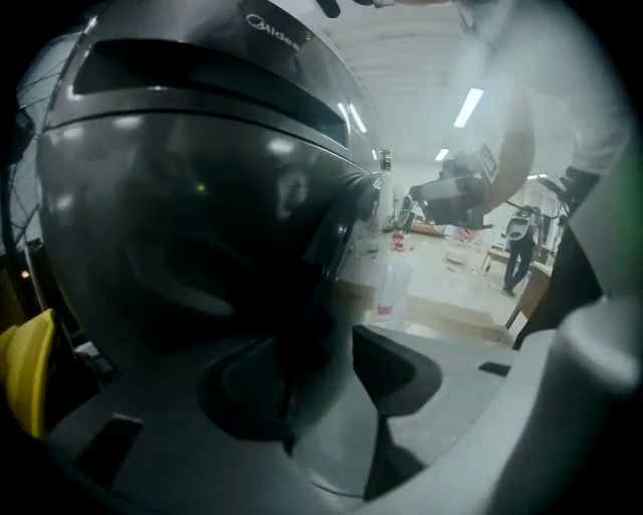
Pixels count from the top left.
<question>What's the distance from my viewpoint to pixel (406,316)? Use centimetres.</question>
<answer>107.0 cm</answer>
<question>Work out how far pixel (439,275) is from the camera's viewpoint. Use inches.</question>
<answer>81.8 in</answer>
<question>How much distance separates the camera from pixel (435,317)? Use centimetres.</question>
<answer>107.4 cm</answer>
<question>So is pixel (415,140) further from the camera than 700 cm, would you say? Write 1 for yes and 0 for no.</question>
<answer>0</answer>
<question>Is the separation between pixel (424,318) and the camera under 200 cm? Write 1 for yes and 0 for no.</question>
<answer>1</answer>
